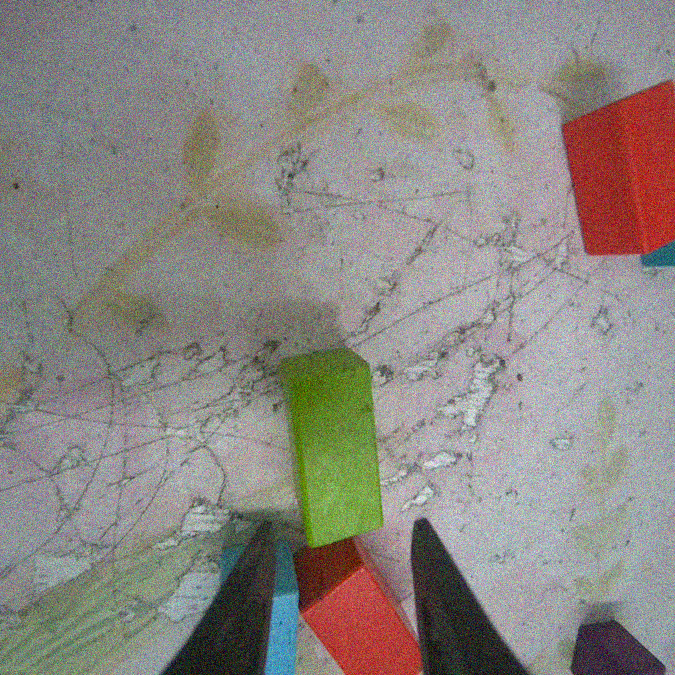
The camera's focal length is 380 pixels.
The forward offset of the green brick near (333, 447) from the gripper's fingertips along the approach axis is 4.0 centimetres.
